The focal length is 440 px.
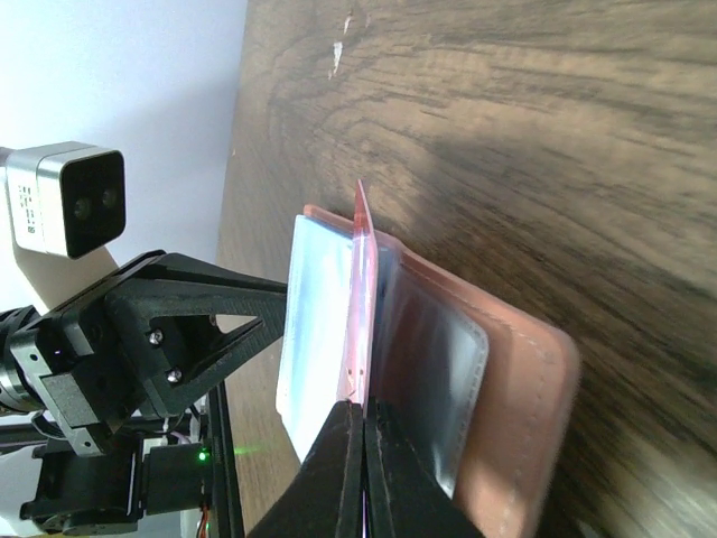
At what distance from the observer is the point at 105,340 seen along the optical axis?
186mm

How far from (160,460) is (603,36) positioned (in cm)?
10.8

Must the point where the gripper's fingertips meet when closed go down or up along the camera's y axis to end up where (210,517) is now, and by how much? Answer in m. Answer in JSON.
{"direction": "down", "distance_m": 0.201}

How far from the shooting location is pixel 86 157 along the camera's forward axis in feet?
0.58

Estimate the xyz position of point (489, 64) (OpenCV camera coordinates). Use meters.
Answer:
(0.030, -0.047, 0.100)

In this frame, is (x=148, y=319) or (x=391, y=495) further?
(x=148, y=319)

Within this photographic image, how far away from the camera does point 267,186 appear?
1.039ft

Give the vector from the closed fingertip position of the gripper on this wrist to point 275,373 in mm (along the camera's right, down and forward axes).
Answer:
(-51, 29, 169)

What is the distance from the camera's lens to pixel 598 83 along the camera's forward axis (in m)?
0.07

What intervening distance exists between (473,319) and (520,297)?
0.45 inches

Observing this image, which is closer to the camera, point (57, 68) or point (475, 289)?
point (475, 289)

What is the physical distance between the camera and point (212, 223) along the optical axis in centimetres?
63.9

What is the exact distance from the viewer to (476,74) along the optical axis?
0.10m

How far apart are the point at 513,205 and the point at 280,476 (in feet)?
0.69

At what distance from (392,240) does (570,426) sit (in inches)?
2.82

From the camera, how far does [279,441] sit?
24.6 cm

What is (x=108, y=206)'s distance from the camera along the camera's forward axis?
7.83 inches

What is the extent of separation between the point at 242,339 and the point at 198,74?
45.6 centimetres

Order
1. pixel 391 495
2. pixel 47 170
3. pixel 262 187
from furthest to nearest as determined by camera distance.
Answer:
pixel 262 187
pixel 47 170
pixel 391 495

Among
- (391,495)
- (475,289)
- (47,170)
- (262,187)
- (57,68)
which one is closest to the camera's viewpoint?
(391,495)

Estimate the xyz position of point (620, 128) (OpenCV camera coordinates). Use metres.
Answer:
(0.042, -0.022, 0.069)

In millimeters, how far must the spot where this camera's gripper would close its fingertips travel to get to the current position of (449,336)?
28

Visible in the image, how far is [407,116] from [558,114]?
60 millimetres

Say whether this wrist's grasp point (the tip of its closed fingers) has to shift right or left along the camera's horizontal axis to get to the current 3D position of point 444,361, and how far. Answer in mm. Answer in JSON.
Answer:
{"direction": "right", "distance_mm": 19}

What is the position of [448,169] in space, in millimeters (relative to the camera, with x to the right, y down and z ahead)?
(24, -25, 111)

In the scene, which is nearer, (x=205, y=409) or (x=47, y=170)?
(x=47, y=170)

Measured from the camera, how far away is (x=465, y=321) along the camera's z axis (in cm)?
9.6
